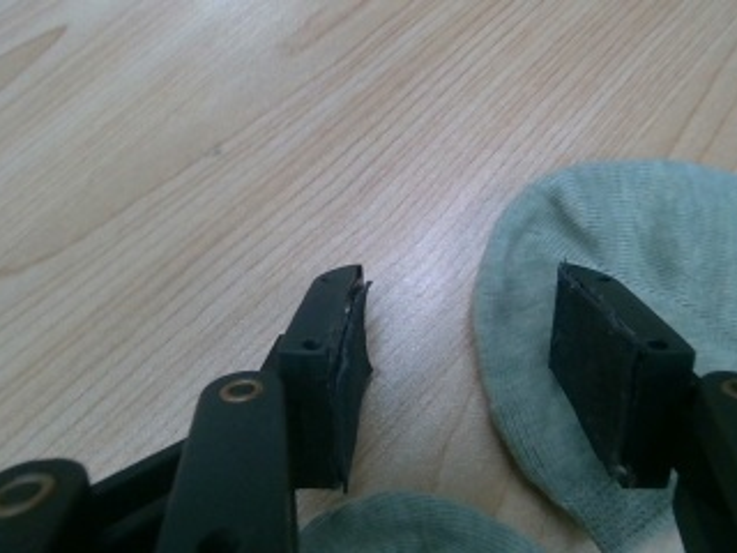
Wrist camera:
> Point (595, 289) or point (24, 473): which one is nearer the camera?
point (24, 473)
> For this image, determine the depth of point (703, 67). Report lengths in centimeters. No need to be exact.
around 13 cm
> Check which of point (438, 471) and point (132, 42) is farther from the camera.
point (132, 42)
> Distance between the sock at (712, 302) and point (595, 289) please
Report lengths in centimeters. No need to be exact.
around 3 cm
> How far away from the viewer does the sock at (712, 302) sit? Report lengths in centimeters. No need to be exact.
around 9 cm
